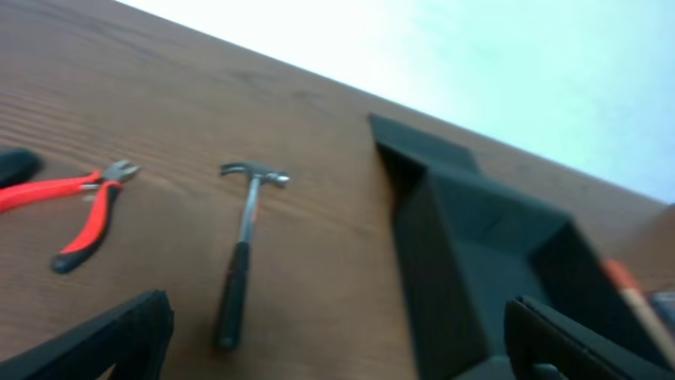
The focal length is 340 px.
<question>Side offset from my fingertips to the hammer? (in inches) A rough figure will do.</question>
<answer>3 left</answer>
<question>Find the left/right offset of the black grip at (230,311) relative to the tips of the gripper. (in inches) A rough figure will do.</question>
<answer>3 left</answer>
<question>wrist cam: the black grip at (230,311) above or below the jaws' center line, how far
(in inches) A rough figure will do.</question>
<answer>4 down</answer>
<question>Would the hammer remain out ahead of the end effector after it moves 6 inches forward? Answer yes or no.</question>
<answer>yes</answer>
